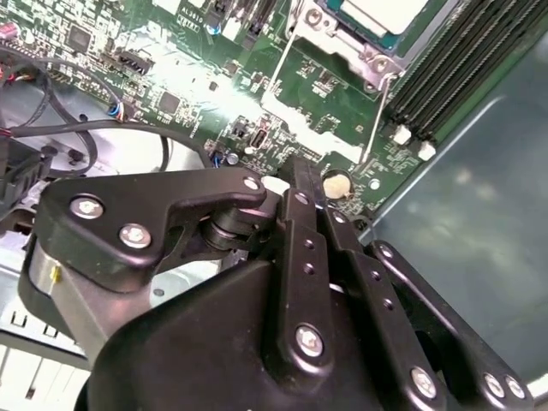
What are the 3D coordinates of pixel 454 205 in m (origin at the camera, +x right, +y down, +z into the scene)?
(0.103, 0.001, 0.192)

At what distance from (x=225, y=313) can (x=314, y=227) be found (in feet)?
0.162

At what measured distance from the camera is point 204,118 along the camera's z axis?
0.712 feet

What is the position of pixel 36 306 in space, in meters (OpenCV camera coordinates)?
(-0.054, 0.024, 0.077)

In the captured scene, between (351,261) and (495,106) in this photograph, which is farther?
(495,106)

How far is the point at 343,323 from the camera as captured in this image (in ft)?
0.270

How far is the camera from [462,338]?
9.1 cm

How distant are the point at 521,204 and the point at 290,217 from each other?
12.0 cm

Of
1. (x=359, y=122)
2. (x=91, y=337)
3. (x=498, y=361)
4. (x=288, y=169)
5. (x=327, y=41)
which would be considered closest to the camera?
(x=91, y=337)

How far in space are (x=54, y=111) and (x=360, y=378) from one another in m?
0.231

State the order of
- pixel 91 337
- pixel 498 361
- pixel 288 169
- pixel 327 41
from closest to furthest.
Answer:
pixel 91 337, pixel 498 361, pixel 288 169, pixel 327 41

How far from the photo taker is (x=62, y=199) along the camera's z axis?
0.224 feet

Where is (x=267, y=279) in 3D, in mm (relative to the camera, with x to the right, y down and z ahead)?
(-1, 19, 83)

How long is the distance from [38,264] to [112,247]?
0.069 feet

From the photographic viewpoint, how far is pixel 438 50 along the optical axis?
190mm

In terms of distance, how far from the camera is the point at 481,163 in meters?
0.188

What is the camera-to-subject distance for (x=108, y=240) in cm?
6.6

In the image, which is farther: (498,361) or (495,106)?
(495,106)

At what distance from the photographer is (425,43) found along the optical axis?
189 millimetres

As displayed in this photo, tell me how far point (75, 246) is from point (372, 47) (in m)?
0.182

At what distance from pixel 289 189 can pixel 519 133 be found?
13.5cm

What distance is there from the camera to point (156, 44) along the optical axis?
0.193 metres

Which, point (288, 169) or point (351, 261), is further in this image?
point (288, 169)
